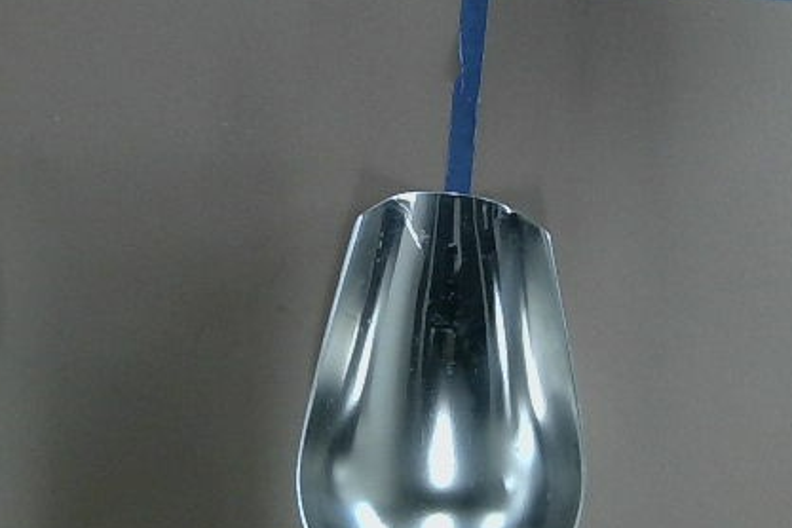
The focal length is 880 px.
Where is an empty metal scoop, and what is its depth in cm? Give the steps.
Position in the image: (443, 437)
Edges: (302, 447), (578, 447)
Size in pixels = 578 - 302 = 276 px
Actual size ~ 9.8 cm
Distance from the camera = focal length * actual size / size in pixels = 880 * 9.8 / 276 = 31.2 cm
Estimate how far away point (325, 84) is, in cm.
33.1
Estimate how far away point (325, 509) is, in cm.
29.7
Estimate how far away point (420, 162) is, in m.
0.332
